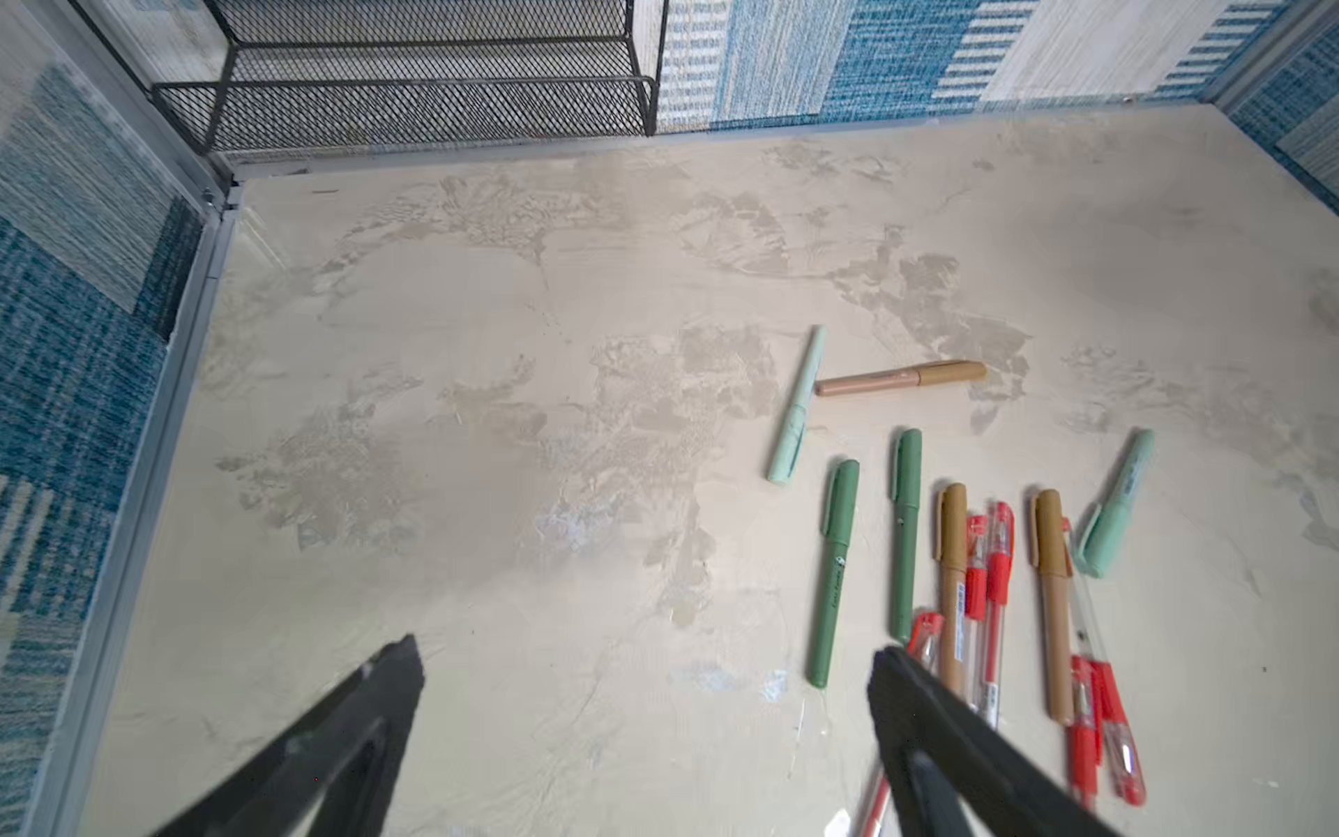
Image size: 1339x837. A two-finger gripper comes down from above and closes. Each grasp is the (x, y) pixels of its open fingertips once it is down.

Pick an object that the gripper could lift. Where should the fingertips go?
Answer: [[808, 556], [856, 574]]

